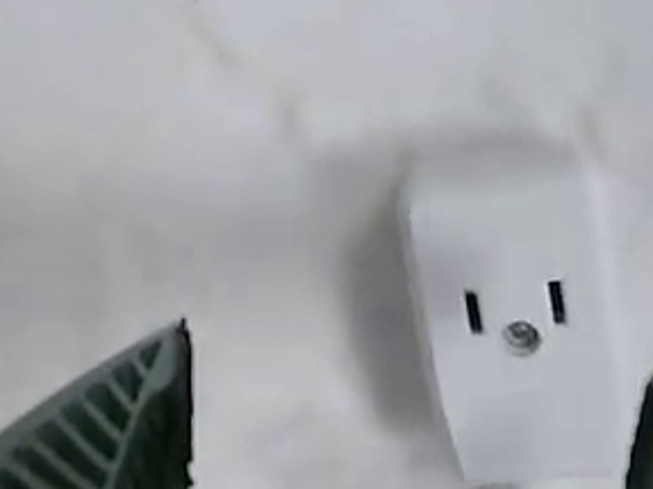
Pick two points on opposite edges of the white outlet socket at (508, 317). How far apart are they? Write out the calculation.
True size ~ 2.7 cm
Endpoints: (422, 330), (609, 302)
Size in pixels = sqrt((609 - 422)**2 + (330 - 302)**2) = 189 px
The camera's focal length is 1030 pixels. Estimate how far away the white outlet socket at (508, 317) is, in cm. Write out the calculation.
Distance = focal length * true size / size in pixels = 1030 * 2.7 / 189 = 14.7 cm
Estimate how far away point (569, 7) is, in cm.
14.6
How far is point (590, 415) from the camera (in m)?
0.157
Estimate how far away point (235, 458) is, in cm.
17.0
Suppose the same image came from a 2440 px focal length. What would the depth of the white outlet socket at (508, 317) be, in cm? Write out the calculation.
Distance = focal length * true size / size in pixels = 2440 * 2.7 / 189 = 34.9 cm
